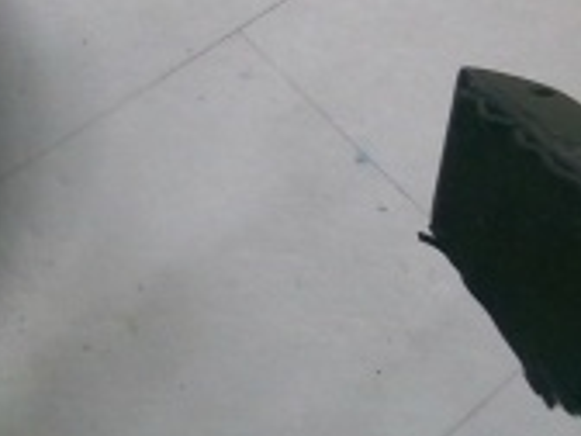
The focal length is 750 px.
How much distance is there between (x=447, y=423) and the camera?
0.15m

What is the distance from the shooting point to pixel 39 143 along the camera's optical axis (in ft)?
0.52

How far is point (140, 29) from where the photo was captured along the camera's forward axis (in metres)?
0.17

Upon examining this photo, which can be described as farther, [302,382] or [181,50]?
[181,50]

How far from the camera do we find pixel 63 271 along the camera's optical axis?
148 millimetres

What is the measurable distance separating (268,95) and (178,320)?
0.06 m

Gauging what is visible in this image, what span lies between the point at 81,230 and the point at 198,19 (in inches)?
2.39

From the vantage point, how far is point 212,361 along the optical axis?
0.474 ft

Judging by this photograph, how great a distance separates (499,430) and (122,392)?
0.227ft

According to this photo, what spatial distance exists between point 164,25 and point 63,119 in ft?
0.11

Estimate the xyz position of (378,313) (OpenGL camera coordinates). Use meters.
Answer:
(0.016, -0.018, -0.153)

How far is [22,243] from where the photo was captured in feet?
0.49

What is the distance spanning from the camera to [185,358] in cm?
14.4

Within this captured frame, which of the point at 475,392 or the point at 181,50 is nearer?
the point at 475,392

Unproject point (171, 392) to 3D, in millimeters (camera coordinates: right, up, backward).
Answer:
(-23, -33, -141)

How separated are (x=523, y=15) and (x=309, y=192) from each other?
7.1 cm

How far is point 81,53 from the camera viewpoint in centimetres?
17.0

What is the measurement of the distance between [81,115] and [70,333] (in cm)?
5.0

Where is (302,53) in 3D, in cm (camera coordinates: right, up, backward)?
(0.2, 3.8, -17.7)

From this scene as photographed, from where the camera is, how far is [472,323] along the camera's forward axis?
15.5 cm
